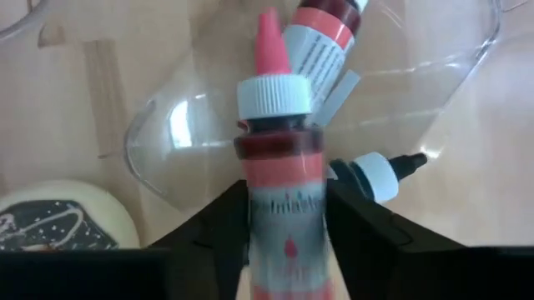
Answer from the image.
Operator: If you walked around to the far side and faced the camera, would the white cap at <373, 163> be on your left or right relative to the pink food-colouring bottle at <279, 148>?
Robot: left
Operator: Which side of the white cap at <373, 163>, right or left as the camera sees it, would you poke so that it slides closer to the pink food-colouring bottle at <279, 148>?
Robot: right
